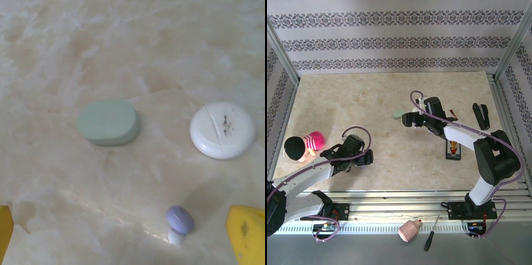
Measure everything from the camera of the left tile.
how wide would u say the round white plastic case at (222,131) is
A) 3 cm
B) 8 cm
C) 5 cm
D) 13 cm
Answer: C) 5 cm
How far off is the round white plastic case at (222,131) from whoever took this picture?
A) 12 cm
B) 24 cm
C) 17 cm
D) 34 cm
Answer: C) 17 cm
